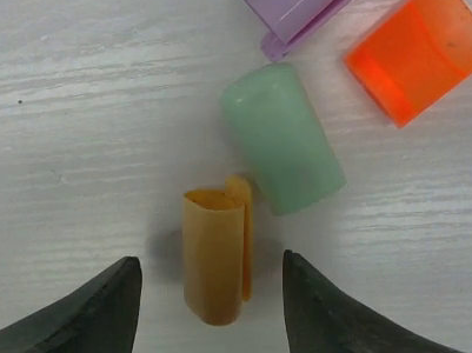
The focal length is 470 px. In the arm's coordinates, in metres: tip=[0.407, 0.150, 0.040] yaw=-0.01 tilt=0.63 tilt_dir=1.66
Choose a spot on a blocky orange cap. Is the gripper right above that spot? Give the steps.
Blocky orange cap: at (432, 44)
Where the gripper would land: (210, 265)
Offset right in the image ≈ 0.061 m
Offset up in the image ≈ 0.066 m
Image right, in the arm's axes = (cos(yaw), sin(yaw)) = (cos(-0.01), sin(-0.01)) = (1.000, -0.010)
Image up, in the arm's axes = (-sin(yaw), cos(yaw)) = (0.010, 1.000)
Move = offset right × image right + offset up × image up = 0.061 × (1.000, -0.010) + 0.066 × (0.010, 1.000) = (0.062, 0.065) m
New position = tip + move = (0.407, 0.150) + (0.062, 0.065) = (0.469, 0.215) m
Distance to move = √(0.062² + 0.065²) = 0.090 m
Lined up (within 0.02 m)? 0.090 ≥ 0.02, so no
